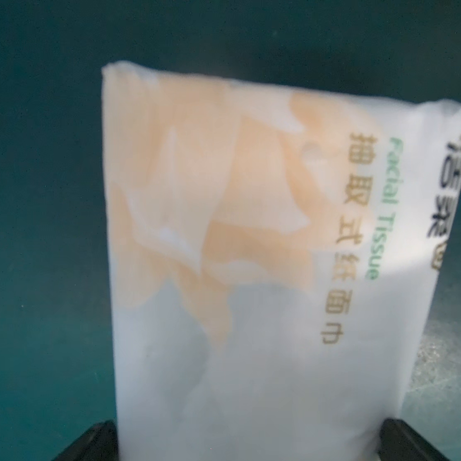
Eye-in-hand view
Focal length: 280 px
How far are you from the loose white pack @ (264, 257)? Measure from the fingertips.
0.057 meters
